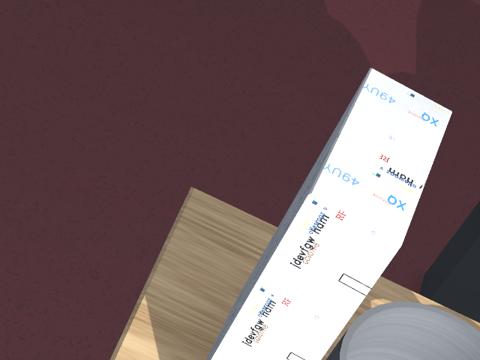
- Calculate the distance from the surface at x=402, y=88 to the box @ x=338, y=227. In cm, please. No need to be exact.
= 8
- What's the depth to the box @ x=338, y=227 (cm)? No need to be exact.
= 45
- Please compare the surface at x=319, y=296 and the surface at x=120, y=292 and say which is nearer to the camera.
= surface at x=319, y=296
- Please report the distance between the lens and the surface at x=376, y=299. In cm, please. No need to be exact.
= 65
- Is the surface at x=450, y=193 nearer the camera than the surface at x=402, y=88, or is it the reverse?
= surface at x=402, y=88
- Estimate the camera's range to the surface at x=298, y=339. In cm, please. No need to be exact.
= 49
